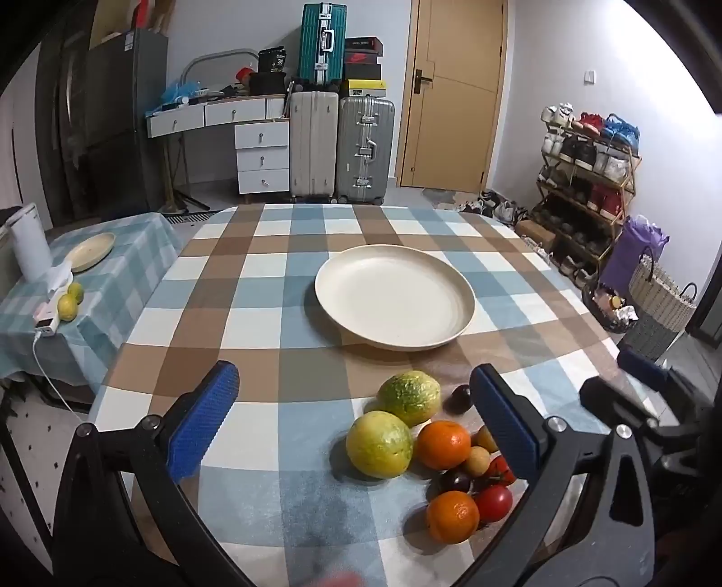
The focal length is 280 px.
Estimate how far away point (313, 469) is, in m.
0.179
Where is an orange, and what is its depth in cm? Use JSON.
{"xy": [442, 443], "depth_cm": 16.9}
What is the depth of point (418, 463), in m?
0.186
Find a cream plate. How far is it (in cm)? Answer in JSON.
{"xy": [400, 298], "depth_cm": 35.4}
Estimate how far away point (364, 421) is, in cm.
17.9
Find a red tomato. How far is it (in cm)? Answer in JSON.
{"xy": [495, 502], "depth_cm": 13.3}
